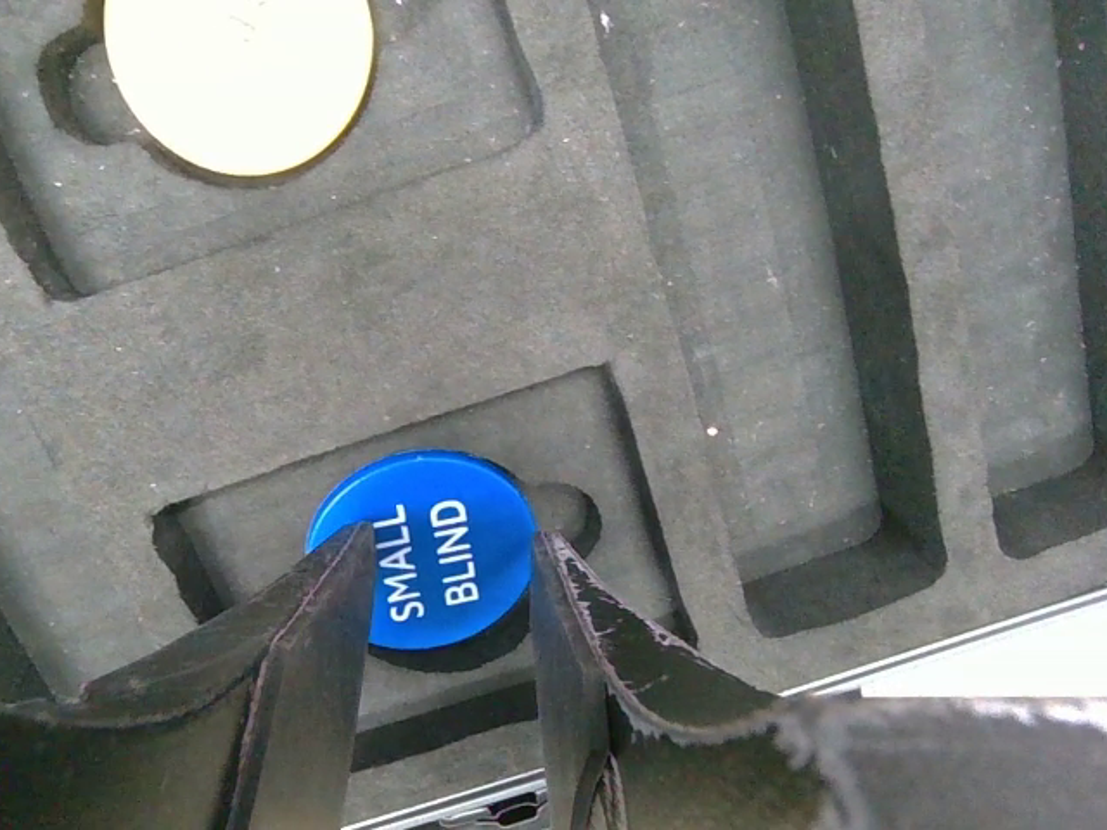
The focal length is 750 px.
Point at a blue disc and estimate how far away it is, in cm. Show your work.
Position in the image: (440, 502)
Opposite edges: (374, 461), (487, 627)
Size in pixels = √((487 − 374)² + (627 − 461)²) = 201 px
True size ≈ 4.1 cm
Distance = focal length × true size ÷ size in pixels = 750 × 4.1 ÷ 201 = 15.3 cm
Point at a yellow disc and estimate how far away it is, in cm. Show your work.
Position in the image: (243, 73)
Opposite edges: (118, 88), (365, 88)
Size in pixels = 365 − 118 = 247 px
True size ≈ 4.6 cm
Distance = focal length × true size ÷ size in pixels = 750 × 4.6 ÷ 247 = 14.0 cm
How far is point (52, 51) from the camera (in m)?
0.132
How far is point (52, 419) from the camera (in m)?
0.134
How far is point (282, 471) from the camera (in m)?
0.149
